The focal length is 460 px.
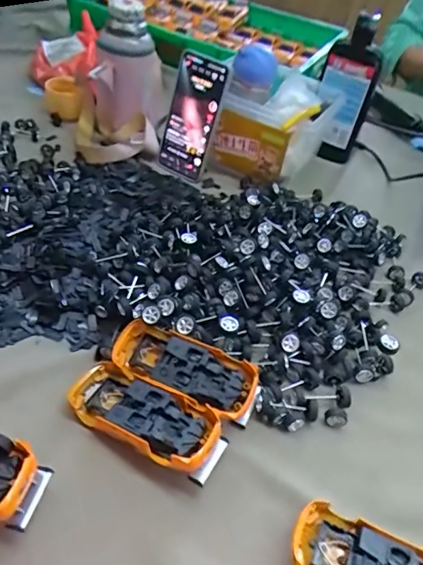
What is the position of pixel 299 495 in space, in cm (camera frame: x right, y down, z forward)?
(7.0, 17.0, 36.7)

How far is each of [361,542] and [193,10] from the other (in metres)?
0.971

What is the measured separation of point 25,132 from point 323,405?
0.535 meters

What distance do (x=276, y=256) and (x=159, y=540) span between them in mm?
297

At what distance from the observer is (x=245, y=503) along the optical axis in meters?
0.352

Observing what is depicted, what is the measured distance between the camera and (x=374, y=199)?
0.698 m

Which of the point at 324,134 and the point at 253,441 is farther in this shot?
the point at 324,134

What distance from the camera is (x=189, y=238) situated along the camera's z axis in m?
0.490

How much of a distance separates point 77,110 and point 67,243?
278 millimetres

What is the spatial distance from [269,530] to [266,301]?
0.675ft

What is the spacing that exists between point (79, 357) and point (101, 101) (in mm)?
381

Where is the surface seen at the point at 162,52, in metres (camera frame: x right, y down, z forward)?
(-0.073, -0.346, 0.687)

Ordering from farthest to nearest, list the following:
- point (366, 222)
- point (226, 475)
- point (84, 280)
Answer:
1. point (366, 222)
2. point (84, 280)
3. point (226, 475)

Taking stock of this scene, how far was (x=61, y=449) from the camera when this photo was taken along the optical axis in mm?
371

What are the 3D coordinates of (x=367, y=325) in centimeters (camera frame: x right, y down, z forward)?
(16.8, 4.6, 49.5)

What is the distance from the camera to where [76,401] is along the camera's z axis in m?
0.385

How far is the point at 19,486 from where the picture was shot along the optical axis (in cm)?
30.7

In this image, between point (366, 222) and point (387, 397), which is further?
point (366, 222)

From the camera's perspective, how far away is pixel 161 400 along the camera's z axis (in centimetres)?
37.4

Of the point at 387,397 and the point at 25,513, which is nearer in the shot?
the point at 25,513

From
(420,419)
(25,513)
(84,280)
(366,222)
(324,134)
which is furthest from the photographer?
(324,134)

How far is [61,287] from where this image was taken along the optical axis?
46.8 centimetres

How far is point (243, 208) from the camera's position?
1.793ft
